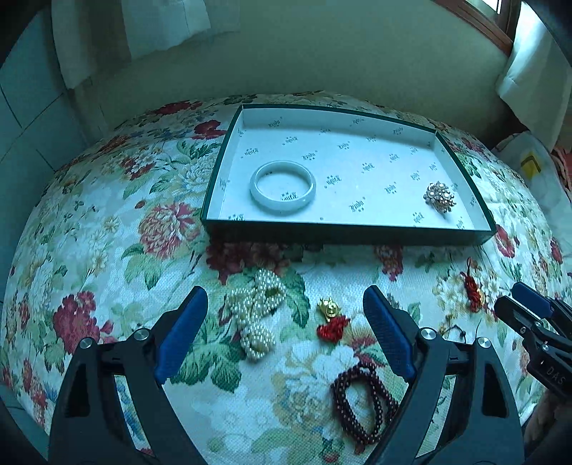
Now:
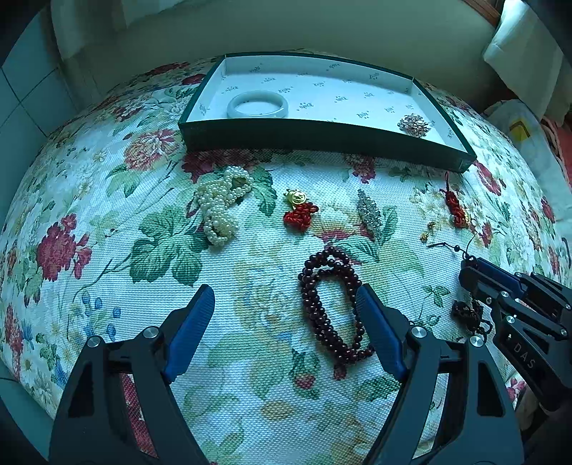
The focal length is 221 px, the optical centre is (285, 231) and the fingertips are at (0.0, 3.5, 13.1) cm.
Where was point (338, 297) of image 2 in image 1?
[362, 396]
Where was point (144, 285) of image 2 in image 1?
[184, 387]
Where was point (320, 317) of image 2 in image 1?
[347, 415]
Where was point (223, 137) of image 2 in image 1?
[251, 235]
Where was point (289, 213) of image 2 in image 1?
[323, 327]
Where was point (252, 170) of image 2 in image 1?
[283, 273]
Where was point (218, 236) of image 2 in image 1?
[256, 353]
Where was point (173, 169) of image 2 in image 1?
[197, 263]
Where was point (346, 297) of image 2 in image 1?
[369, 396]
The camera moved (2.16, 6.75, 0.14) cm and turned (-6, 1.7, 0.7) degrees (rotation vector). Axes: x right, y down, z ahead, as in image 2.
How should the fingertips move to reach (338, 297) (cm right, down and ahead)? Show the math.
Same point in image 1: (362, 396)
Lens distortion: too large to triangulate
Depth: about 13.8 cm
Right of the camera: about 3.4 cm
Down from the camera: about 4.4 cm
Offset = (right, down, depth) - fingertips = (3.4, 4.4, 13.8) - (0.0, 3.5, 13.1) = (3.4, 0.9, 0.7) cm
Between the fingers? maybe
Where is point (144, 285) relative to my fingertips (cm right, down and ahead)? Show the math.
Same point in image 1: (184, 387)
Lens distortion: too large to triangulate
Depth: about 13.2 cm
Right of the camera: about -10.2 cm
Down from the camera: about 3.9 cm
Offset = (right, down, depth) - fingertips = (-10.2, 3.9, 13.2) - (0.0, 3.5, 13.1) = (-10.2, 0.4, 0.1) cm
Between the fingers? no
